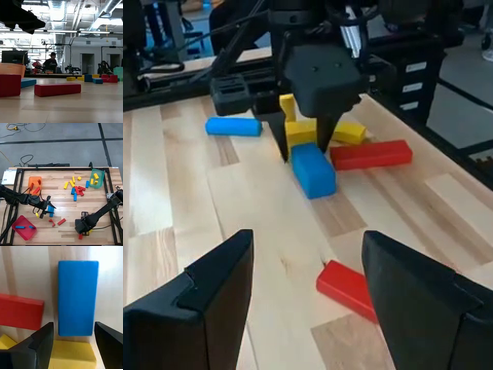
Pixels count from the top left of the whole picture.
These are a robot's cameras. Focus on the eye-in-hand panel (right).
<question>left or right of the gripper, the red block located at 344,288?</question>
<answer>right</answer>
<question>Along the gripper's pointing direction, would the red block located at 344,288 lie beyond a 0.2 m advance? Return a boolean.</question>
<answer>false</answer>
